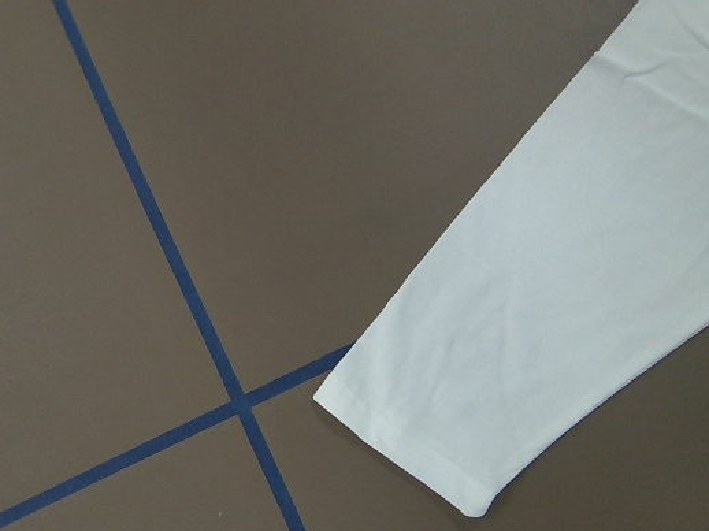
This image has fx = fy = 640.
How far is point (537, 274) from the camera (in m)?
0.413
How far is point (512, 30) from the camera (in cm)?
43.7
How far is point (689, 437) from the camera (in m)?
0.388
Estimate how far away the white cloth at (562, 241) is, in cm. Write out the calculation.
Physical size ≈ 15.6 cm
Edge pixels: (489, 180), (681, 341)
Apparent size = √((681 - 489)² + (341 - 180)²) = 251 px
Distance from the camera = focal length × physical size / apparent size = 640 × 15.6 / 251 = 39.8 cm
